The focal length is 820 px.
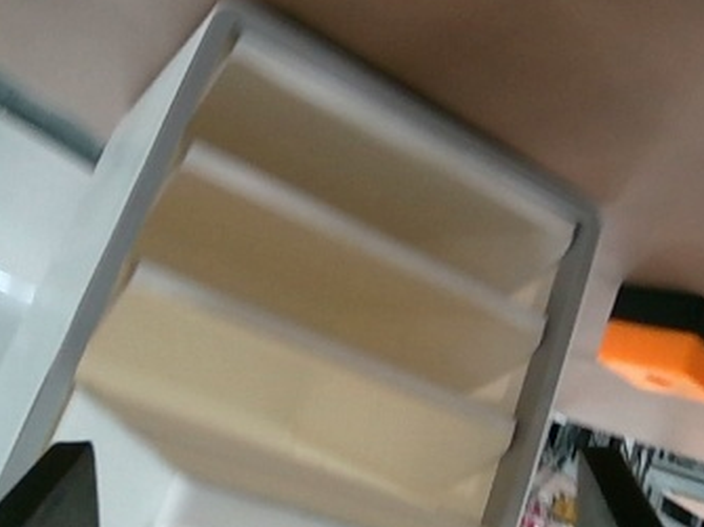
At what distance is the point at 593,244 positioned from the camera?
1.723 ft

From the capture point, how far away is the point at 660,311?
2.056 ft

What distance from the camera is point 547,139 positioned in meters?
0.461

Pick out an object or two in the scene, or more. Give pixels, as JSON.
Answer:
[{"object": "cabinet", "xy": [339, 278]}]

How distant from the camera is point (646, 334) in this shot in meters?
0.627

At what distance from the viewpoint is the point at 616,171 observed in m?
0.461

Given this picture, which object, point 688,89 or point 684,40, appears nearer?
point 684,40

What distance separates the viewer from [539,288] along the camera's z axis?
533 millimetres

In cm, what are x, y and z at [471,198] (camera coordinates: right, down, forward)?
(7.8, -4.3, 52.6)

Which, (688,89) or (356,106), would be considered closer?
(688,89)

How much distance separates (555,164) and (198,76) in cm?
21.9

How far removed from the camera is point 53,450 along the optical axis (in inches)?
5.99

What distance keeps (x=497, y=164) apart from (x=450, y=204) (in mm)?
49

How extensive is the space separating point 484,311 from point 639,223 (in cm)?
12.1

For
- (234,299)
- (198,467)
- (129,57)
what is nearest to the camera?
(198,467)

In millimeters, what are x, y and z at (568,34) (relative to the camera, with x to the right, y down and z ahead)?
(97, -102, 351)

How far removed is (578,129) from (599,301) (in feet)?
1.084

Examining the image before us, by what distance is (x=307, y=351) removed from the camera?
0.450 meters
